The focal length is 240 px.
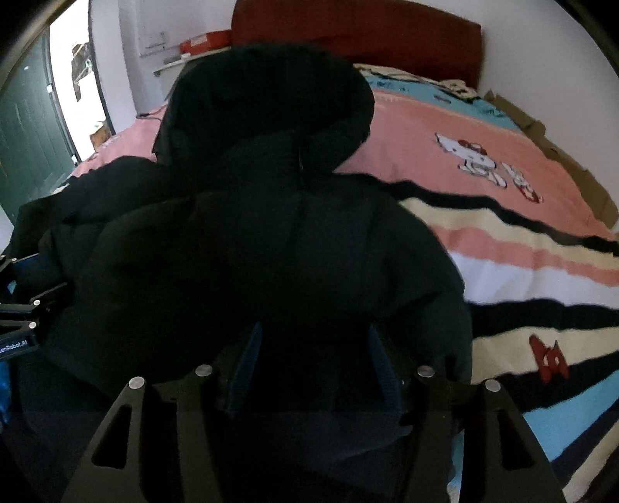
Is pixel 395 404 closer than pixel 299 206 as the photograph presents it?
Yes

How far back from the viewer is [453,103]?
2.211ft

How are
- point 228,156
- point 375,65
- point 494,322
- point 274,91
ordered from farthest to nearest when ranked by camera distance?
point 375,65 > point 274,91 > point 228,156 > point 494,322

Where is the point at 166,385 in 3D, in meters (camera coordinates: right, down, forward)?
(-0.054, 0.045, 0.066)

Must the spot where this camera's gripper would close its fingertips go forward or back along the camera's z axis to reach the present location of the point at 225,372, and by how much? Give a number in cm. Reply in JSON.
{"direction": "back", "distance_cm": 5.5}

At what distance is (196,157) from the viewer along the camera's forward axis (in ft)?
0.79

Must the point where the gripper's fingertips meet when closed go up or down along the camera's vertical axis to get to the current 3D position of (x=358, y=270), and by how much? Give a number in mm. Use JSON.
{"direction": "up", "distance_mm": 33}

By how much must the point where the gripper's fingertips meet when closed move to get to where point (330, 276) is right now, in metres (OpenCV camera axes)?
(0.008, -0.029, 0.000)

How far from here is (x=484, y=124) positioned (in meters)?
0.55

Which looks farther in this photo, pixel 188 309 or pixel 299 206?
pixel 299 206

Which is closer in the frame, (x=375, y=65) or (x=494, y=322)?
(x=494, y=322)

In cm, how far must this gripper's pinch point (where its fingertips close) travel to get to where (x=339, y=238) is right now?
5.3

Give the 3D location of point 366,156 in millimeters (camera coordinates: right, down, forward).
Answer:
(84, -169, 343)

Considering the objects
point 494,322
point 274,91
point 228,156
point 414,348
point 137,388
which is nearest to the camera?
point 137,388

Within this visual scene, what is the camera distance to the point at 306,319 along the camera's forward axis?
0.407 feet

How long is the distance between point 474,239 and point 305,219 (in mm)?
211

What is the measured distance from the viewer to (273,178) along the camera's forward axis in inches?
9.07

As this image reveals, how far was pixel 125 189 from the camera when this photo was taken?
20.6cm

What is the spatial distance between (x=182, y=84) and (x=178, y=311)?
33.6 centimetres

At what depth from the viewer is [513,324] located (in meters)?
0.16

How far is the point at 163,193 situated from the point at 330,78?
0.858 ft

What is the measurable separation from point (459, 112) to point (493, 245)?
713 mm

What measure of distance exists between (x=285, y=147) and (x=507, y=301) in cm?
28.5

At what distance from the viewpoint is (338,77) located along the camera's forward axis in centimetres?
25.1

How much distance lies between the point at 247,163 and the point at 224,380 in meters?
0.22

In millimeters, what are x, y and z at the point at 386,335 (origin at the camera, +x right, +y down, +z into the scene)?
(32, 32, 99)

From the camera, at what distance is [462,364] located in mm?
101
